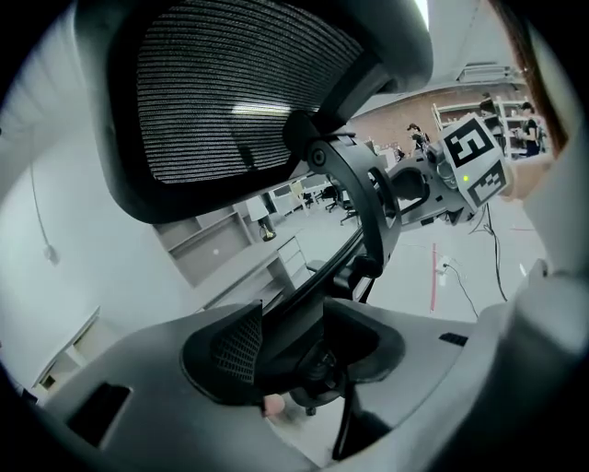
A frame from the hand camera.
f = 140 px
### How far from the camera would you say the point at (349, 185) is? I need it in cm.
10.5

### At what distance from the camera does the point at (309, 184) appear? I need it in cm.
332.3

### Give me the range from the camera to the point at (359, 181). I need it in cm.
9.9

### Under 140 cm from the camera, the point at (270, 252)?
Yes.

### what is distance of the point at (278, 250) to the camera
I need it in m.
1.023

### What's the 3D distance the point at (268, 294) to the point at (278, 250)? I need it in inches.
19.7

